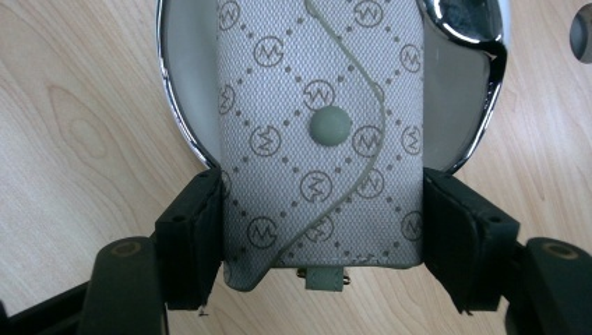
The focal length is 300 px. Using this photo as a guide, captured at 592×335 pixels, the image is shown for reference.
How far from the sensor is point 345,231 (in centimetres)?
8.1

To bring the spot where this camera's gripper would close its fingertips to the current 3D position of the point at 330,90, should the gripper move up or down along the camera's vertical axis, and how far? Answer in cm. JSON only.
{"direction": "up", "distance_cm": 2.7}

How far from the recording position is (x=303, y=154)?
0.261 ft

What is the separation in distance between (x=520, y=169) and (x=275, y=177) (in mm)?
265

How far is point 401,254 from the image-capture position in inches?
3.25

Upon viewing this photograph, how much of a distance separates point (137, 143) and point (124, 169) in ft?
0.057

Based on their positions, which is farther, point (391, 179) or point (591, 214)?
point (591, 214)

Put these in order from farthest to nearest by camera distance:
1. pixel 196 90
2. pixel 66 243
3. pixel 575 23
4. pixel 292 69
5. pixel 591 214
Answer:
1. pixel 591 214
2. pixel 575 23
3. pixel 66 243
4. pixel 196 90
5. pixel 292 69

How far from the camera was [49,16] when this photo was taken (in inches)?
6.22

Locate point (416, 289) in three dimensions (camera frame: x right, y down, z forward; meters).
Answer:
(0.098, 0.099, 0.245)

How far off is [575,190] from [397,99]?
307 mm

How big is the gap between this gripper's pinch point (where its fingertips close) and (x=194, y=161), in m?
0.104

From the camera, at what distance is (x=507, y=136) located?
24.9 cm

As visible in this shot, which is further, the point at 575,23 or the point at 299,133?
the point at 575,23

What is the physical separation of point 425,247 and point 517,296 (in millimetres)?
25

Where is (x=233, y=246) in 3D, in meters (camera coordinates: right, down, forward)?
(-0.017, 0.022, 0.084)

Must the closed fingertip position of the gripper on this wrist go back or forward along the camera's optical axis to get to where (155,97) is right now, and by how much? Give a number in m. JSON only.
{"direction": "forward", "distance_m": 0.064}

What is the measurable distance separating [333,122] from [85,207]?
0.167 m

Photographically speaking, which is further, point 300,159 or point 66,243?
point 66,243

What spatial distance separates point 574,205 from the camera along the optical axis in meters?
0.279

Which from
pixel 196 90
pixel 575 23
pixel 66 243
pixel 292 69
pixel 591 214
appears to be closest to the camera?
pixel 292 69

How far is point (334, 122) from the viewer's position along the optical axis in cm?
7.7

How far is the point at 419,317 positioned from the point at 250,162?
0.788ft

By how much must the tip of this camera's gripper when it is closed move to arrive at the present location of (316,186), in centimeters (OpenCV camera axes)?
(-0.3, -0.2, -3.2)

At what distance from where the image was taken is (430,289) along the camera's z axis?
0.249 m

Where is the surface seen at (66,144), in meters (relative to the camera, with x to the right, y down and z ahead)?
(-0.128, -0.013, 0.168)

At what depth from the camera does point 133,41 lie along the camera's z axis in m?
0.170
